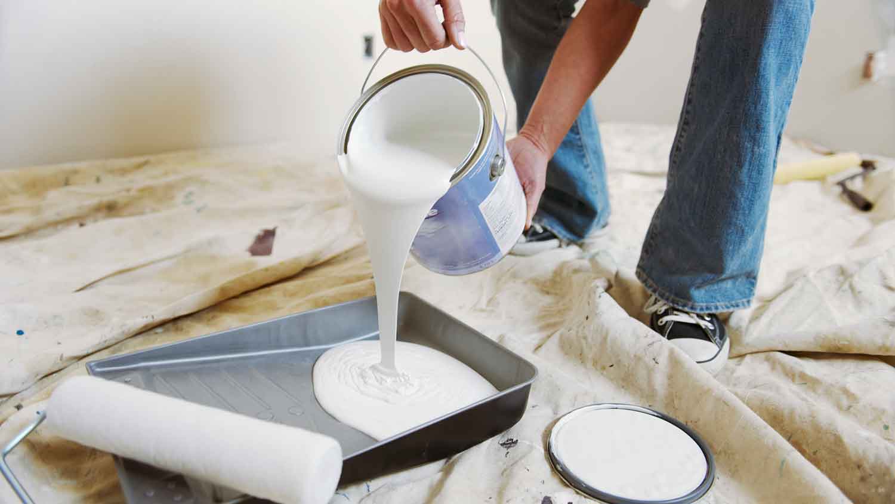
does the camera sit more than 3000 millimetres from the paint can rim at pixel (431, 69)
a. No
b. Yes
a. No
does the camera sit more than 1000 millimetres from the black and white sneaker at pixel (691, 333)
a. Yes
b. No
a. Yes
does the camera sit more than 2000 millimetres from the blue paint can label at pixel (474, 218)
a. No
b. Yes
a. No
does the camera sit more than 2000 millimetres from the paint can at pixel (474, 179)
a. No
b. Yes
a. No
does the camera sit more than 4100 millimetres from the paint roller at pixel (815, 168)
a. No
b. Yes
a. No
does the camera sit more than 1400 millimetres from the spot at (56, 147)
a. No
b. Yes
b. Yes
